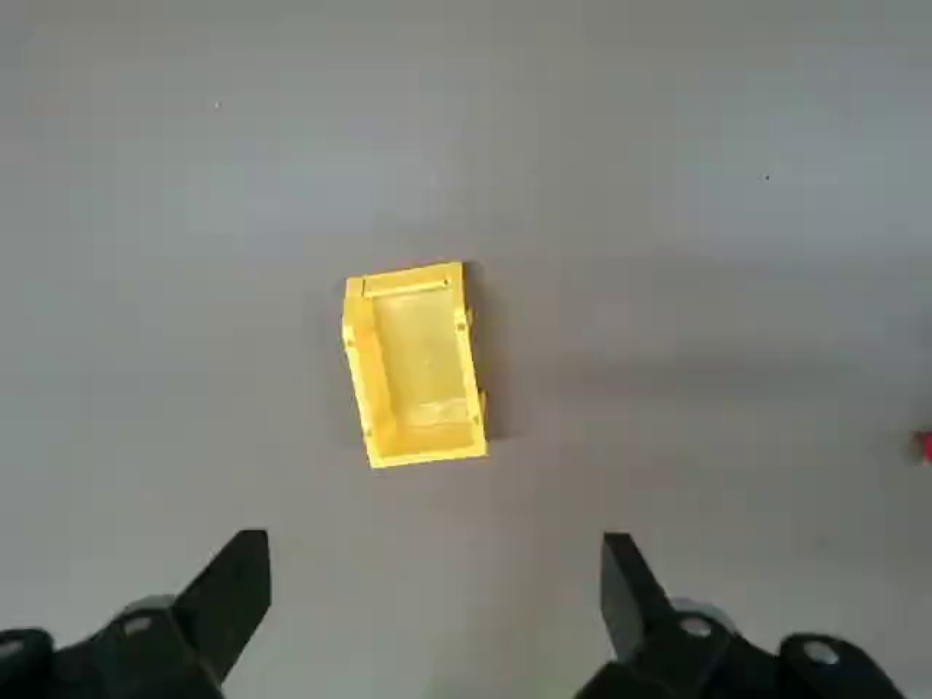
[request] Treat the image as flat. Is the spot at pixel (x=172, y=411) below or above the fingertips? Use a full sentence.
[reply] The spot at pixel (x=172, y=411) appears above the fingertips in the image.
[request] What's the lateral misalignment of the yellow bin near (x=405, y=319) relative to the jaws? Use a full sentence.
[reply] The left-right offset of the yellow bin near (x=405, y=319) with respect to the end effector is 6.3cm left.
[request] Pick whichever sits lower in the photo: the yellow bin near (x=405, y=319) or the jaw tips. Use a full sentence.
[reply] In the photo, the jaw tips appear lower than the yellow bin near (x=405, y=319).
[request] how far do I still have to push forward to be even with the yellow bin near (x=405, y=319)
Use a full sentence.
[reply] The axial distance from the jaws to the yellow bin near (x=405, y=319) is 42.5cm.
